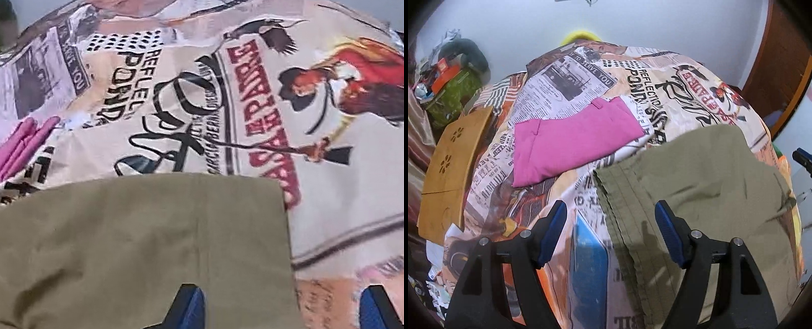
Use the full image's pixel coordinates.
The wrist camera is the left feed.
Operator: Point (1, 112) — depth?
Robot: ~578 mm
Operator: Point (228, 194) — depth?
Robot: ~295 mm
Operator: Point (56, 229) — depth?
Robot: ~284 mm
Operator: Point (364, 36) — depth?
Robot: ~419 mm
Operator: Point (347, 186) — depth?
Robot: ~277 mm
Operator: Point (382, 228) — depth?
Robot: ~242 mm
